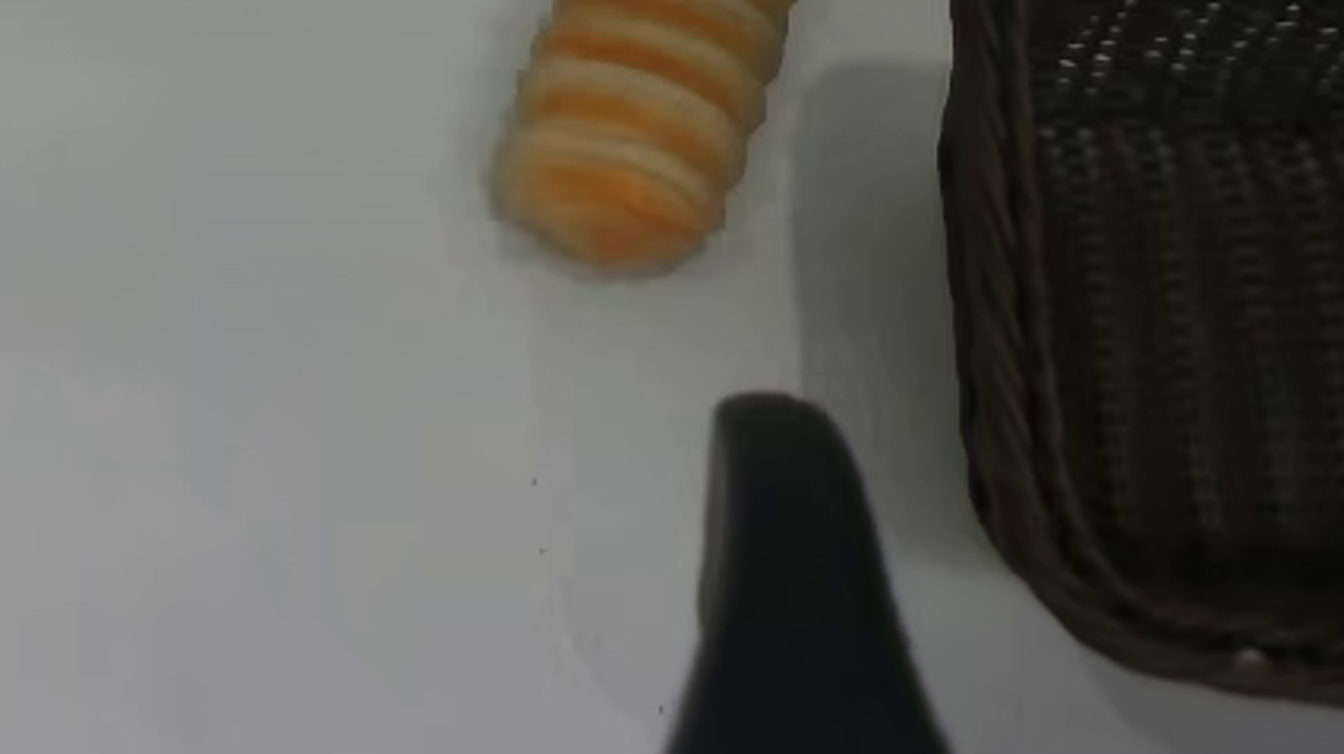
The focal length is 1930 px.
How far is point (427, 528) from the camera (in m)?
0.477
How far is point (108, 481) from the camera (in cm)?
47.5
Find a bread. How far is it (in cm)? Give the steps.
Location: (654, 45)
Edges: (549, 5), (773, 80)
Size in pixels = √((773 - 549)² + (80 - 5)²) = 236 px
Actual size ≈ 6.5 cm
Depth = focal length · actual size / size in pixels = 1930 · 6.5 / 236 = 53.2 cm
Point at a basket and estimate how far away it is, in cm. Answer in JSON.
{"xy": [1213, 260], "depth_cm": 52.8}
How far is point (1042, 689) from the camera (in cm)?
47.4
